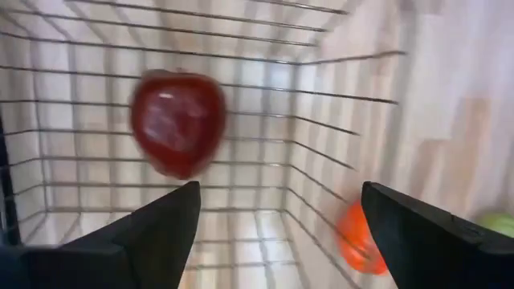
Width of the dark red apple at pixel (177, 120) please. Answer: 2.6 inches
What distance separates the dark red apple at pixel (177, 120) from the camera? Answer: 6.9 inches
